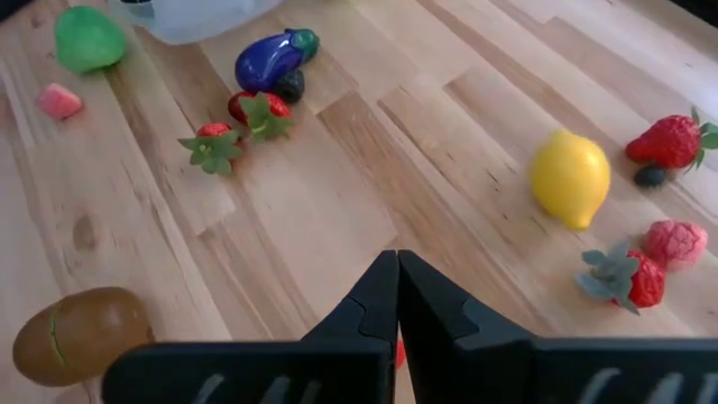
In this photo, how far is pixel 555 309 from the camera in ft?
0.703

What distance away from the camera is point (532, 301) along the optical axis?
0.715 ft

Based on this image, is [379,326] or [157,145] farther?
[157,145]

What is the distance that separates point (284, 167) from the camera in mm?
276

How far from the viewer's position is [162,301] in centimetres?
24.9

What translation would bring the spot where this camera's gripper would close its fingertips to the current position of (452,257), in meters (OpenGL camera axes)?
(0.045, -0.016, -0.125)

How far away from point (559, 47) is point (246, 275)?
29.0cm

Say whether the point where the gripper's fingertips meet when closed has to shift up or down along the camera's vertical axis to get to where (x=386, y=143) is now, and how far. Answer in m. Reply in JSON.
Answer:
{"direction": "up", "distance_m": 0.064}

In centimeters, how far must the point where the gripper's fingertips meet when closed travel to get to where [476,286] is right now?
13.4

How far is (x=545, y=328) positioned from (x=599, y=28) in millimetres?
236

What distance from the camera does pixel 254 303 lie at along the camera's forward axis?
0.240m

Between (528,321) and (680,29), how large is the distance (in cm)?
25.2

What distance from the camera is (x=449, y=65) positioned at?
0.952 feet

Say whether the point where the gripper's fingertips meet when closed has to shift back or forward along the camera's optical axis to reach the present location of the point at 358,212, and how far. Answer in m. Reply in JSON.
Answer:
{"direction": "forward", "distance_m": 0.145}

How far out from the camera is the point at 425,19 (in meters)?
0.311

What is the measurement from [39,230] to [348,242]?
0.248 metres

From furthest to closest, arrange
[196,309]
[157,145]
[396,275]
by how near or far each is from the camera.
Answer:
[157,145] > [196,309] > [396,275]

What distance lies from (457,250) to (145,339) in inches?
8.13

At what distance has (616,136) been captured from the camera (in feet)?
0.818

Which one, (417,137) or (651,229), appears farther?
(417,137)

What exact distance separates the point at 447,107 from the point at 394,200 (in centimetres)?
8.5

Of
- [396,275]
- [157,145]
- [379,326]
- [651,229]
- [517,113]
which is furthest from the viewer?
[157,145]

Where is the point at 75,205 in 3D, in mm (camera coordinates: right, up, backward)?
(-232, -1, -288)

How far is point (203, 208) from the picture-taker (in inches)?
10.71

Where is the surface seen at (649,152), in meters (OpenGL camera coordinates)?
(0.179, 0.033, -0.228)

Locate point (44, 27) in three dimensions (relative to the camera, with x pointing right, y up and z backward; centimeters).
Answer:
(-33.7, 18.5, -37.9)
